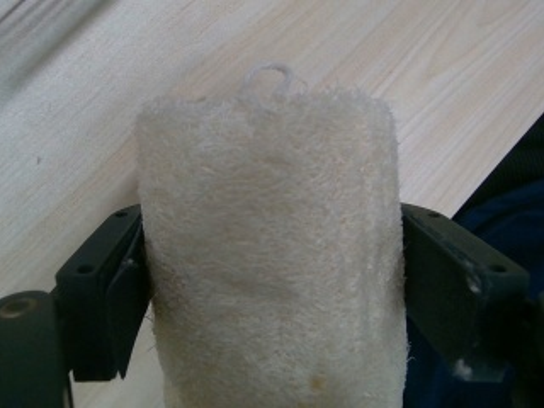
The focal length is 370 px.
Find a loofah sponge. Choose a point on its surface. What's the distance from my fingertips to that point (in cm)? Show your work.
Where the fingertips would meet: at (269, 228), depth ~ 11.4 cm
Loofah sponge: at (269, 255), depth ~ 7.3 cm
Ahead = object depth - fingertip depth = 7.3 - 11.4 = -4.1 cm
Right of the fingertips ~ -0.3 cm
Down from the fingertips ~ 0.3 cm
Total distance = sqrt(ahead**2 + right**2 + down**2) = sqrt((-4.1)**2 + (-0.3)**2 + 0.3**2) = 4.1 cm
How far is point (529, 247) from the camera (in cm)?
27.8
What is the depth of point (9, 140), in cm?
12.3
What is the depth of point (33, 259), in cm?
13.3
